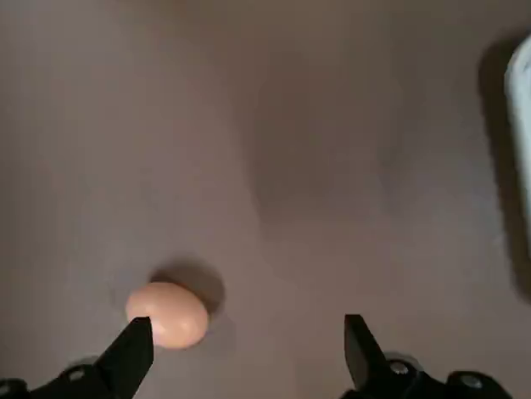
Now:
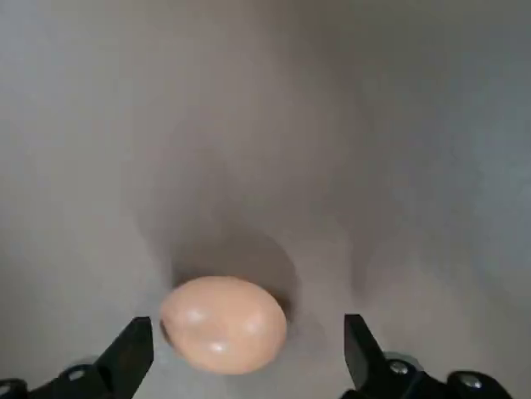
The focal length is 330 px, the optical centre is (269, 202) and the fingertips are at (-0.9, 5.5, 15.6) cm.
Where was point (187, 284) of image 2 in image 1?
[143, 287]
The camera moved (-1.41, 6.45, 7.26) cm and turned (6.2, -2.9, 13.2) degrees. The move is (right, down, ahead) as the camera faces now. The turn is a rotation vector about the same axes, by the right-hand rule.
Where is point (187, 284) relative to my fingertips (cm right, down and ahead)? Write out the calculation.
In image 1: (143, 287)
Lens distortion: small
Without the rotation = (143, 287) rotated by (-6.2, 2.9, -13.2) degrees = (184, 350)
Disparity in y = 350 - 284 = 66 px
Pixels from centre = 350 - 202 = 148 px
Depth = (focal length * move down - pixels from centre * move ahead) / disparity = (330 * 6.45 - 148 * 7.26) / 66 = (2128.5 - 1074.48) / 66 = 1054.02 / 66 = 16.0 cm
Right of the camera = (x - centre x) * depth / focal length = (187 - 269) * 16.0 / 330 = -4.0 cm
Down from the camera = (y - centre y) * depth / focal length = (284 - 202) * 16.0 / 330 = 4.0 cm
Offset = (right, down, depth) - fingertips = (-4.0, 4.0, 16.0) - (-0.9, 5.5, 15.6) = (-3.1, -1.5, 0.4) cm
Would closing now pinch that exact spot? maybe
